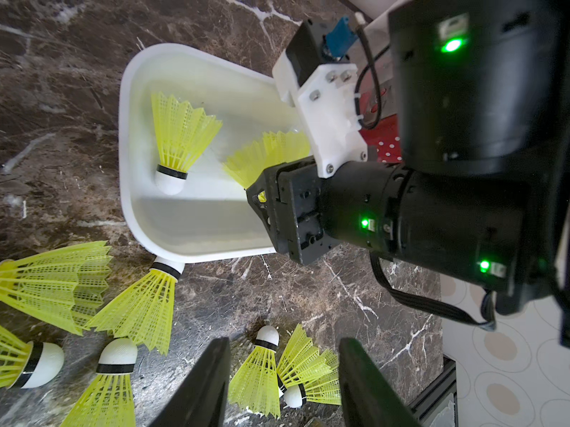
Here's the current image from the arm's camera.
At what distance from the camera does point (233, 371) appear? 0.273 metres
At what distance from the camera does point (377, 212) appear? 0.133 metres
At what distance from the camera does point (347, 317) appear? 0.389 metres
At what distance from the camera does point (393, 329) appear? 0.464 metres
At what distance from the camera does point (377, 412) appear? 0.061 metres
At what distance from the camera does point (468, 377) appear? 0.605 metres
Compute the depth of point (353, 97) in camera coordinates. 0.160 metres
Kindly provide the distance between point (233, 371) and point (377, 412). 0.258 metres
